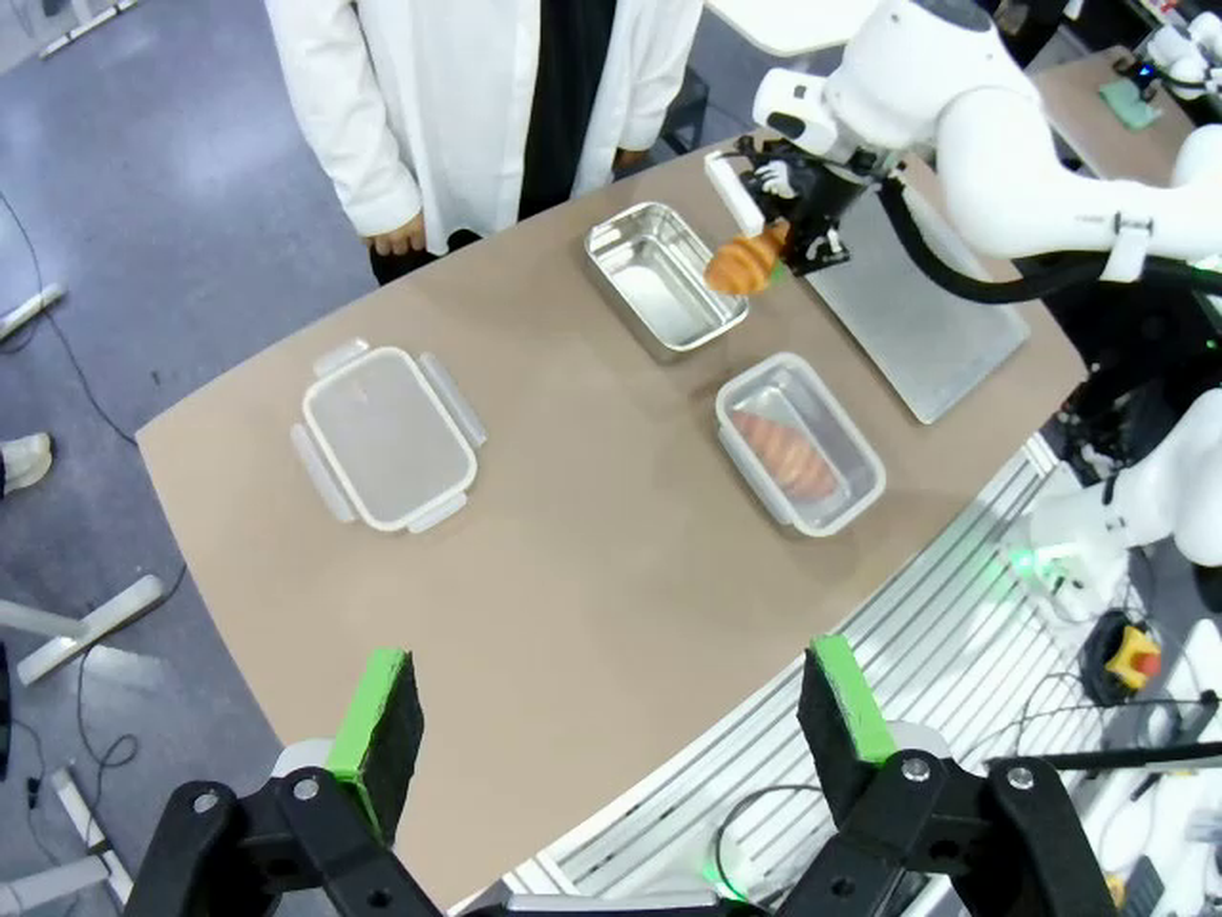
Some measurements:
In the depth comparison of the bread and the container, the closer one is the bread.
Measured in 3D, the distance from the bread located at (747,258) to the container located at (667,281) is one hundred eighty-five millimetres.
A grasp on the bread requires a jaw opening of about fifty-seven millimetres.
